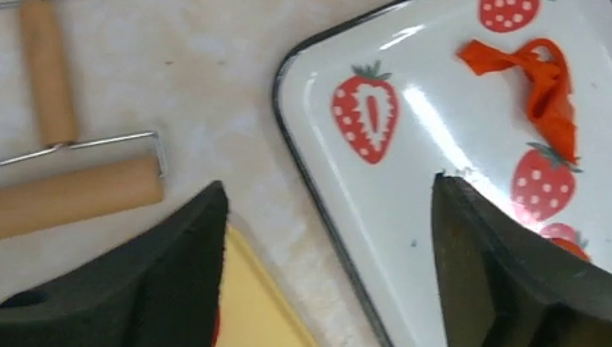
The distance between the lens and the spot at (470, 267) is 10.8 cm.
The spot at (180, 314) has a depth from the camera of 9.6 cm.
The spot at (587, 67) lies at roughly 40.5 cm from the camera.
The spot at (85, 237) appears at a camera distance of 37.1 cm.
The spot at (245, 44) lies at roughly 38.6 cm from the camera.
The depth at the spot at (72, 149) is 37.0 cm.
Looking through the camera, the spot at (508, 108) is about 39.8 cm away.
